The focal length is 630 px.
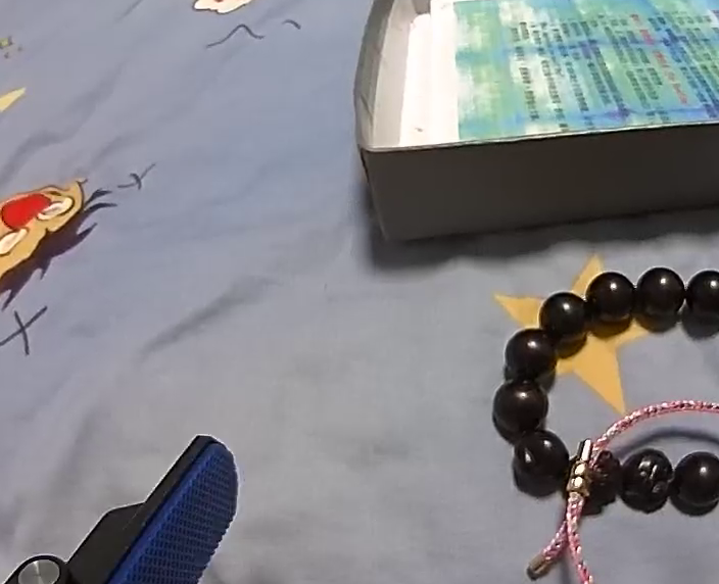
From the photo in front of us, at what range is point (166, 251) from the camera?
8.98 inches

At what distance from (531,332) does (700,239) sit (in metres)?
0.07

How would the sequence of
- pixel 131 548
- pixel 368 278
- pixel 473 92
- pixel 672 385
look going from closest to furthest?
pixel 131 548, pixel 672 385, pixel 368 278, pixel 473 92

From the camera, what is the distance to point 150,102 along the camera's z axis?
319mm

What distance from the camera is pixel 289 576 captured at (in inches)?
5.94

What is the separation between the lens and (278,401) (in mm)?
179

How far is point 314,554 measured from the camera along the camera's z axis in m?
0.15

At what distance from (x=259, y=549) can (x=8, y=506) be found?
92 millimetres

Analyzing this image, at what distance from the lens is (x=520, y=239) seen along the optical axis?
195 millimetres

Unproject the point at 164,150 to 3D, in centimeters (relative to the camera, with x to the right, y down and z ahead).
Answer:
(-9.5, -6.5, 28.6)

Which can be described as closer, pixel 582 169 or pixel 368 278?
pixel 582 169

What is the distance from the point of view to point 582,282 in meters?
0.18

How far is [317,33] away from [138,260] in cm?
17.3

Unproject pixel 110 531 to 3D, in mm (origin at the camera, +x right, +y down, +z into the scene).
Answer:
(-39, 36, 86)

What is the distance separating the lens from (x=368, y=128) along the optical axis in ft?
0.68

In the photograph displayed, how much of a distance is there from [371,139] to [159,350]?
0.10 metres

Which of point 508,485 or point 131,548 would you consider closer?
point 131,548

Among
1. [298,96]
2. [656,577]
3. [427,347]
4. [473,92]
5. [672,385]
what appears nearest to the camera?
[656,577]

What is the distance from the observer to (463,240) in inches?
7.89

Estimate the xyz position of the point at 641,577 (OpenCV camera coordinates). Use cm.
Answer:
(6.6, 7.2, 13.3)

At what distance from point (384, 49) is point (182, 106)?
11.4cm

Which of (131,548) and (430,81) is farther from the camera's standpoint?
(430,81)

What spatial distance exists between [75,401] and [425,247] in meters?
0.13
